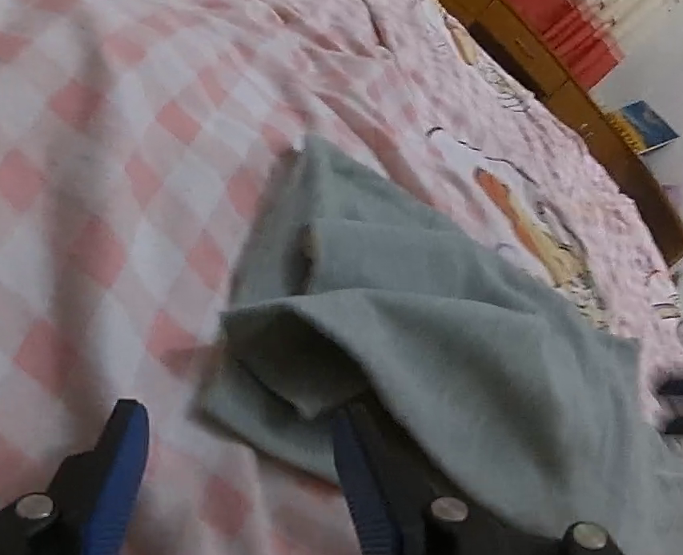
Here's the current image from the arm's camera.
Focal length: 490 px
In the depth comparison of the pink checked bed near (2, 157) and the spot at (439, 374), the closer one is the pink checked bed near (2, 157).
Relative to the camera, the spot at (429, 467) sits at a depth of 18 centimetres.
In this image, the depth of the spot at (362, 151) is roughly 27 centimetres.
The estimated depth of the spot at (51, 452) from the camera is 11 centimetres.
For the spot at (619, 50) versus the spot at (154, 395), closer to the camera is the spot at (154, 395).
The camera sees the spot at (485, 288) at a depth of 24 centimetres.
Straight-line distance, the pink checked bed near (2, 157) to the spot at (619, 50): 342 centimetres.
